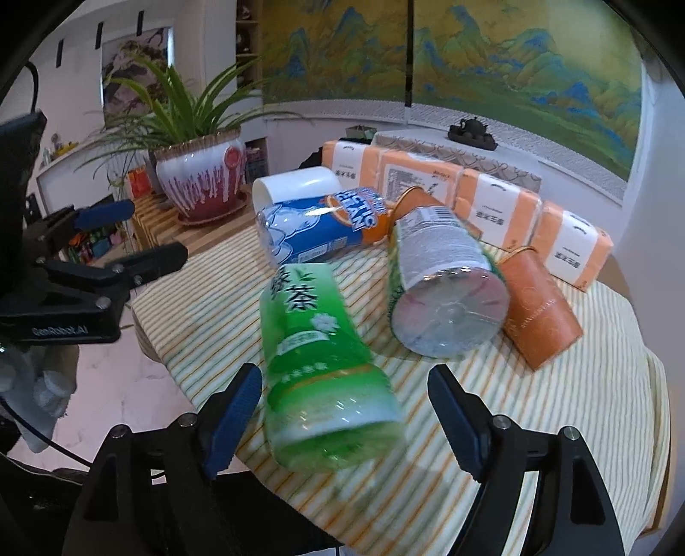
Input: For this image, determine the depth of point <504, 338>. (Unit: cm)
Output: 19.8
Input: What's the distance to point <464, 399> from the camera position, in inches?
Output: 3.2
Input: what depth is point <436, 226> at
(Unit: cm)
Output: 17.1
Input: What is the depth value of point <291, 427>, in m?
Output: 0.090
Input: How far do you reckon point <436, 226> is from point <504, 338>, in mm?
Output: 117
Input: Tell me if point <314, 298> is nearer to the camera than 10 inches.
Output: Yep.
